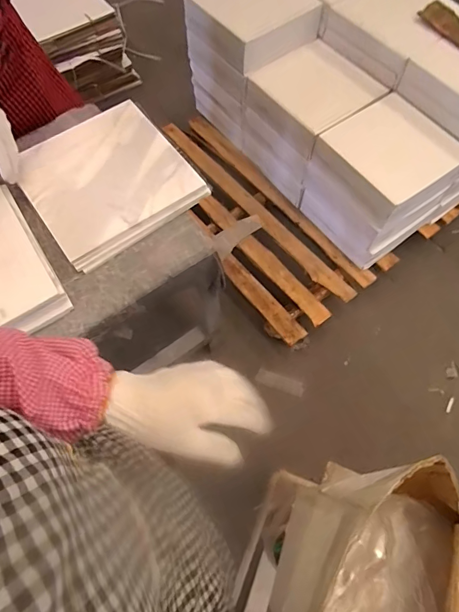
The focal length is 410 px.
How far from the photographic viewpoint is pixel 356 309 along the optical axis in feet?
4.446

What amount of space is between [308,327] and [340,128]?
62.6cm

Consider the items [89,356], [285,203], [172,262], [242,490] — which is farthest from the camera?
[285,203]

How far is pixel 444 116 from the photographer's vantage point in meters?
1.210

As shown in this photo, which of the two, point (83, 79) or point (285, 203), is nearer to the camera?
point (285, 203)

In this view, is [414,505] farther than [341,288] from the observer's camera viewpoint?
No

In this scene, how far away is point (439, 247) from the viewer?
1509 millimetres

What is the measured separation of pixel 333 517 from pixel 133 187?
26.87 inches

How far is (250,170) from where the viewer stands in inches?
62.92

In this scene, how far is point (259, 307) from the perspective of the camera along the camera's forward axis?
1.276 metres

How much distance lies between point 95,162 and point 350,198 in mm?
764

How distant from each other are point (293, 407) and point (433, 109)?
1.010 metres

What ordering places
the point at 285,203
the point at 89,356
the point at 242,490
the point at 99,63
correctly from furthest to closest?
1. the point at 99,63
2. the point at 285,203
3. the point at 242,490
4. the point at 89,356

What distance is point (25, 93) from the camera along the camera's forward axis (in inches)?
37.73

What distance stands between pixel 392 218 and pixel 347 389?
545mm

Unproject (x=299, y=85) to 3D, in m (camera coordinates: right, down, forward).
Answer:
(0.226, -0.718, 1.318)

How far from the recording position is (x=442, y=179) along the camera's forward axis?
46.88 inches

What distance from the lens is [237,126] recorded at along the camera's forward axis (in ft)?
5.082

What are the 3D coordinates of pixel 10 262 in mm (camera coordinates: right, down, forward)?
(-393, -78, 733)

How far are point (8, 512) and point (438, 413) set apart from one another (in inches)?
53.36

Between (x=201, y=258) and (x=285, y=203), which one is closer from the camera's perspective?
(x=201, y=258)

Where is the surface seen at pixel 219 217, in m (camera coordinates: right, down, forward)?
(-0.035, -0.313, 1.437)

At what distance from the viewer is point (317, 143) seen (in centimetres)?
121.7
